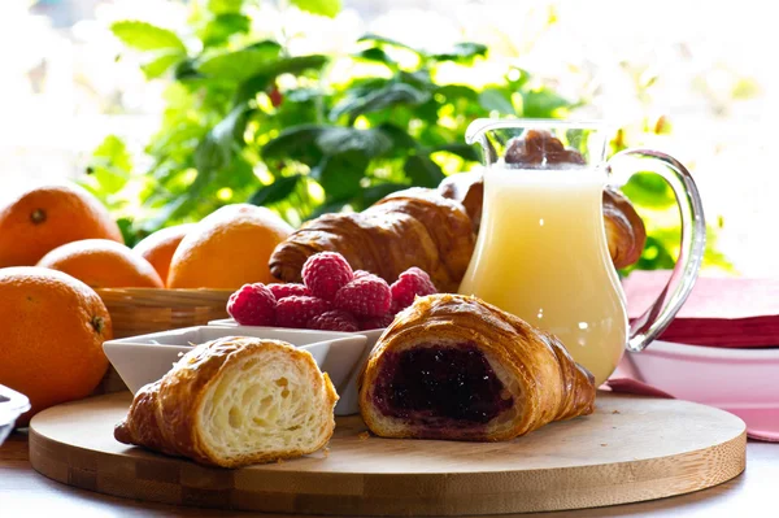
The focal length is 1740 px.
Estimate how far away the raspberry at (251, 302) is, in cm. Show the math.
Edges: (226, 304), (276, 304)
Physical size ≈ 2.2 cm
Size in the image = 276 - 226 = 50 px
Distance = focal length · physical size / size in the image = 1740 · 2.2 / 50 = 76.6 cm
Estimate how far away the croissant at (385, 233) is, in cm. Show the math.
Edges: (277, 246), (471, 259)
Physical size ≈ 9.9 cm
Size in the image = √((471 - 277)² + (259 - 246)²) = 194 px
Distance = focal length · physical size / size in the image = 1740 · 9.9 / 194 = 88.8 cm
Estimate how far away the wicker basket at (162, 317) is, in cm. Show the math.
Edges: (96, 291), (230, 291)
Physical size ≈ 6.5 cm
Size in the image = 230 - 96 = 134 px
Distance = focal length · physical size / size in the image = 1740 · 6.5 / 134 = 84.4 cm
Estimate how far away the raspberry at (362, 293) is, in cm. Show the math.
Edges: (334, 300), (391, 300)
Physical size ≈ 2.6 cm
Size in the image = 391 - 334 = 57 px
Distance = focal length · physical size / size in the image = 1740 · 2.6 / 57 = 79.4 cm
